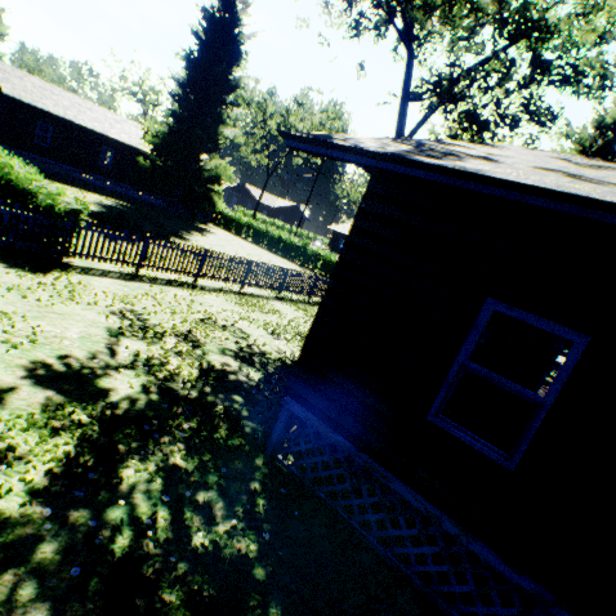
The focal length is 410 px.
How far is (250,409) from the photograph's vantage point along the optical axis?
777 centimetres

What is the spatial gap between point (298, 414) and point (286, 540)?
1.73 m

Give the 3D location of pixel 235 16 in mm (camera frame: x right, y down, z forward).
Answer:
(-5932, -23153, 33826)

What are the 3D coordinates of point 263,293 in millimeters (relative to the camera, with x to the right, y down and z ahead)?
(-2131, -650, 19161)

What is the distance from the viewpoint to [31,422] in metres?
5.03

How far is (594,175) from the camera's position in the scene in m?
4.99

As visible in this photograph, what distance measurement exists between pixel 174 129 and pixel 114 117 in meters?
6.48

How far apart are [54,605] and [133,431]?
2.65 meters

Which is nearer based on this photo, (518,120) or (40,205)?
(40,205)

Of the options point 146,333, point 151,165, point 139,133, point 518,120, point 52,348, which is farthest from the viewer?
point 139,133

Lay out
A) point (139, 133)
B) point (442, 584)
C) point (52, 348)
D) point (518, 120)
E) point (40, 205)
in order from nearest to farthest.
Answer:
point (442, 584) → point (52, 348) → point (40, 205) → point (518, 120) → point (139, 133)

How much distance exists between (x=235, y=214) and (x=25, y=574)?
43.0 metres

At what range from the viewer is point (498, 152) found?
6.73 metres

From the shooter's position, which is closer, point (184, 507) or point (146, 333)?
point (184, 507)

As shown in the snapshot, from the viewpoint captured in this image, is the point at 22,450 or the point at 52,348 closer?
the point at 22,450

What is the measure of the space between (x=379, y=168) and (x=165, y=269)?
12.0 meters

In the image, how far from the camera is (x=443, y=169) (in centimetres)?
382

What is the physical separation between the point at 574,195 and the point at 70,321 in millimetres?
8760

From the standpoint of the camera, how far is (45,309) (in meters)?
8.48

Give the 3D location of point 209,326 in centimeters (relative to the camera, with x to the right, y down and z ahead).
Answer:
(-277, 54, 1130)

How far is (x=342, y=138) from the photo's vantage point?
519cm

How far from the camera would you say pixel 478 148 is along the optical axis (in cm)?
702

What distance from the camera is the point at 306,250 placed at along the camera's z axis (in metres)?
37.9
